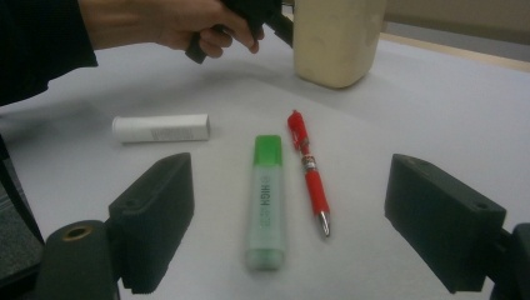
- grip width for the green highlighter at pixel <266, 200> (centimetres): 2
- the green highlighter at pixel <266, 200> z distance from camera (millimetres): 190
